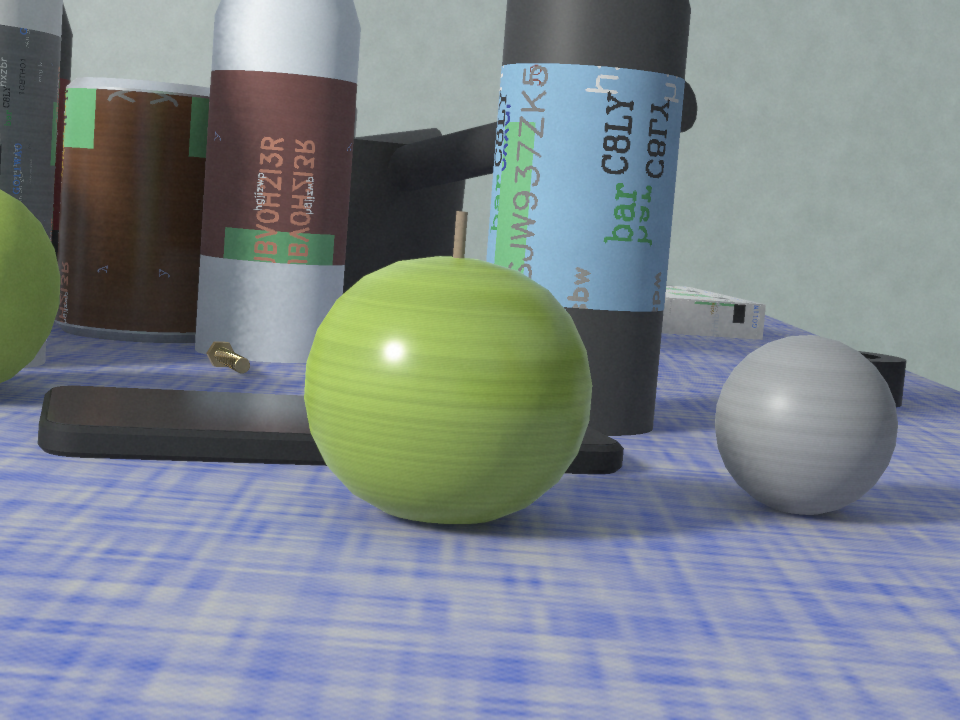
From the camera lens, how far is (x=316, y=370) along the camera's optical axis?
1.056 ft

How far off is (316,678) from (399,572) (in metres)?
0.067

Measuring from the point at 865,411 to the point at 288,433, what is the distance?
143 mm

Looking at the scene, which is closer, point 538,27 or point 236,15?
point 538,27

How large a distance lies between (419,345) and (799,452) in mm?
103

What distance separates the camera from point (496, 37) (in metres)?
3.921

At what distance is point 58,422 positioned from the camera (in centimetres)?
37.8

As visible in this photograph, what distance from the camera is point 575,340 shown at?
1.068ft

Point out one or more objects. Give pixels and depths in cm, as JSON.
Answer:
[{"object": "ball", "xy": [806, 424], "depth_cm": 35.6}]

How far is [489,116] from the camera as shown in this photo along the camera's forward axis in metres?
3.942

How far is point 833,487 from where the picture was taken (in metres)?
0.361

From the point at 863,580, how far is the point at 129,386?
0.282m

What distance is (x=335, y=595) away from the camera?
268mm

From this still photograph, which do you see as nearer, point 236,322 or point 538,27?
point 538,27

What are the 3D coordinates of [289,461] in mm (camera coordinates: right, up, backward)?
(-49, -26, -390)

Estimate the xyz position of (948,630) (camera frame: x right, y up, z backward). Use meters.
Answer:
(0.085, -0.049, -0.278)

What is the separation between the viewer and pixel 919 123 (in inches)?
158.72

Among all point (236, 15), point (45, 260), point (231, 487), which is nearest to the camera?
point (231, 487)
